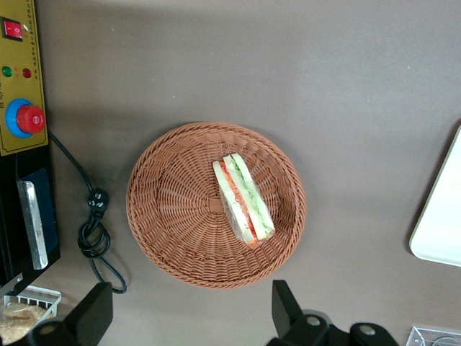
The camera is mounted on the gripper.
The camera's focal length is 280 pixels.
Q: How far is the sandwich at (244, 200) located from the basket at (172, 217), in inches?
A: ~7 in
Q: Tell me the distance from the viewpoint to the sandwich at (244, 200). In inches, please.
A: Approximately 16 in.
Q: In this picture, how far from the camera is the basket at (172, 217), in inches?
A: Depth: 20 in.
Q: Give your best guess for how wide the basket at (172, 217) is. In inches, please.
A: It's about 12 in across.
